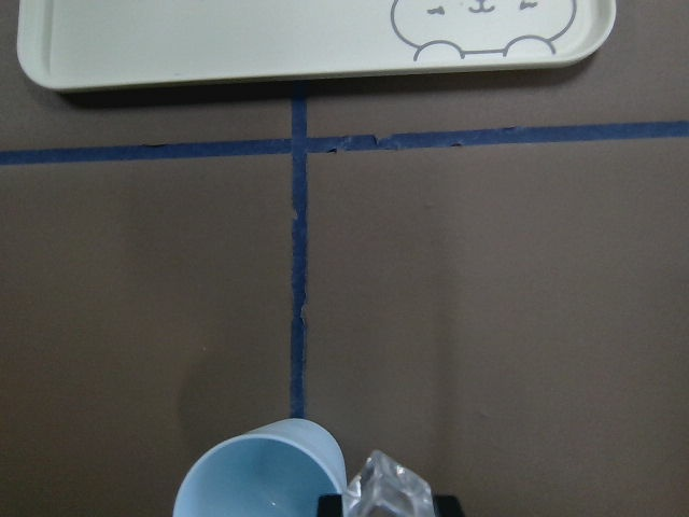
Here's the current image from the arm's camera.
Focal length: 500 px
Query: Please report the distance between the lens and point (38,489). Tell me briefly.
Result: The camera sees point (38,489) at a depth of 0.309 meters.
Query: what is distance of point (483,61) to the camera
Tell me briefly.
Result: The photo places point (483,61) at a depth of 0.304 meters.
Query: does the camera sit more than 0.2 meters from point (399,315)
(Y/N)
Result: Y
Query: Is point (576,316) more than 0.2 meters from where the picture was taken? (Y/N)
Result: Y
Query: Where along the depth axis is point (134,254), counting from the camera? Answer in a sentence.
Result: The distance from the camera to point (134,254) comes out to 0.319 meters.
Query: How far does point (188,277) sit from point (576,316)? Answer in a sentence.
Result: The real-world distance between point (576,316) and point (188,277) is approximately 0.235 meters.
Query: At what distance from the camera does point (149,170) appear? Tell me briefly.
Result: The z-distance from the camera to point (149,170) is 0.324 meters.
